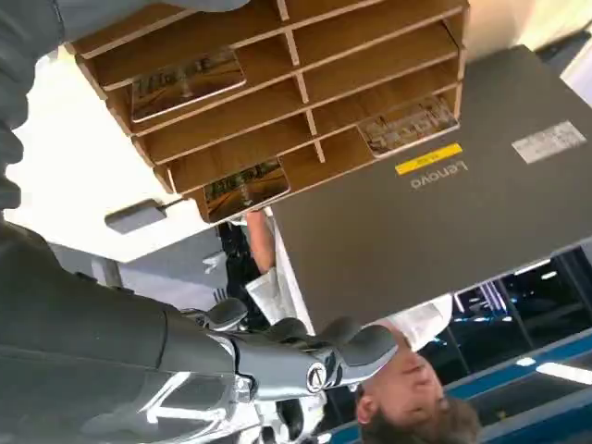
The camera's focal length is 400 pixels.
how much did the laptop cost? i can't tell what the laptop cost from a photo.
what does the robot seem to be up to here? it seems to be sorting picture cards into the slots of a wooden rack.
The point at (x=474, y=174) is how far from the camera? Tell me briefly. 0.411 m from the camera.
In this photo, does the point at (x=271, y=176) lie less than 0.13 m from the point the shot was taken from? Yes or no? no
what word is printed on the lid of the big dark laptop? lenovo
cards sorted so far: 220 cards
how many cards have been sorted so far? 220 cards have been sorted so far.
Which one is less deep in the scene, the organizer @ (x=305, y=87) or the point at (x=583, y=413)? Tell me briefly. The nearer one is the organizer @ (x=305, y=87).
